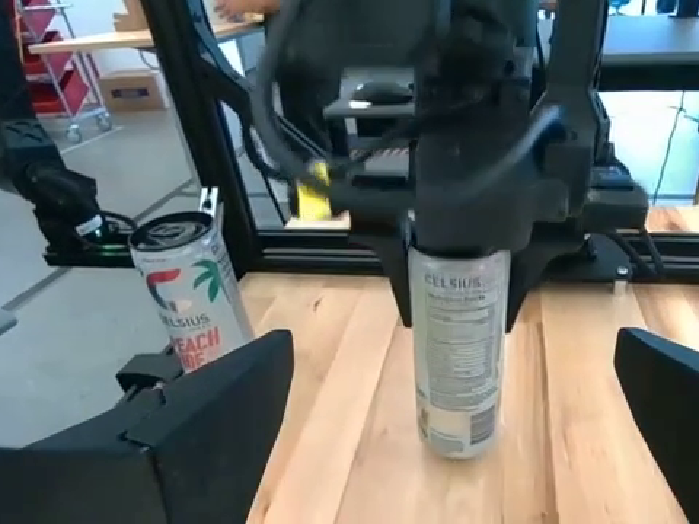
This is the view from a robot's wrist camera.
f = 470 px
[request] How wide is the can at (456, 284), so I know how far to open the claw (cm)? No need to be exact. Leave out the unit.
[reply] 5
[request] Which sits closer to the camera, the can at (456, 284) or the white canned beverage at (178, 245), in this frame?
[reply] can
